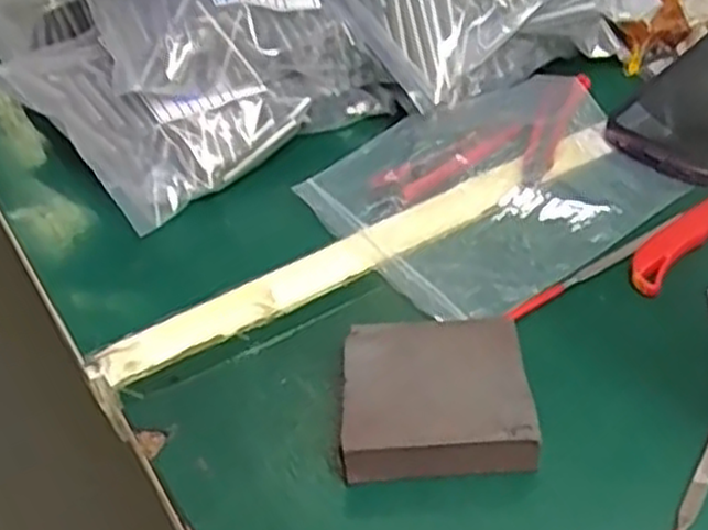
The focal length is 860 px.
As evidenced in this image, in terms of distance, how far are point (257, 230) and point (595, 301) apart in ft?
0.755

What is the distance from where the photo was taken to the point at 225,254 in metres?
0.563

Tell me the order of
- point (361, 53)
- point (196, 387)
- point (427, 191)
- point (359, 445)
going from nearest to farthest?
point (359, 445) < point (196, 387) < point (427, 191) < point (361, 53)

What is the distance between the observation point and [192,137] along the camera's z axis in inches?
20.19

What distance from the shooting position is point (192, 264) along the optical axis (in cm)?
55.4

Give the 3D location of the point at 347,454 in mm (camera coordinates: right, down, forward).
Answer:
(-3, 77, 350)

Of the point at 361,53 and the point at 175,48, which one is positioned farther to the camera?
the point at 361,53

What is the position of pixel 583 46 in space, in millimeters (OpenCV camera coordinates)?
(161, -154, 597)

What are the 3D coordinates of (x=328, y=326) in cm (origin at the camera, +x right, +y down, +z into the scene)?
(-1.3, 3.0, 42.8)

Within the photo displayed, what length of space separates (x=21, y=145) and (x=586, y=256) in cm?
39.2

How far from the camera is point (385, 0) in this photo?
0.543m

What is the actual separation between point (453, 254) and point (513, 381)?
0.116 m

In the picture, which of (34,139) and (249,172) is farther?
(34,139)

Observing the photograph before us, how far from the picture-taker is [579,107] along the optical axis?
562mm

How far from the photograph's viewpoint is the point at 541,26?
560mm

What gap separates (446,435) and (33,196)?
0.328 m

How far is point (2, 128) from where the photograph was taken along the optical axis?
61.0 cm

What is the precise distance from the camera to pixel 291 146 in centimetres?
55.2

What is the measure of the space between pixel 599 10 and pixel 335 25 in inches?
7.06

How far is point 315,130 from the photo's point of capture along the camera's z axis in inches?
22.08

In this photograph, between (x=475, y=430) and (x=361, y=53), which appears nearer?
(x=475, y=430)

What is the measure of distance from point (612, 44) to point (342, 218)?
0.251 metres

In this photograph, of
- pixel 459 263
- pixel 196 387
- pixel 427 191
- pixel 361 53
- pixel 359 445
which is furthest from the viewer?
pixel 361 53
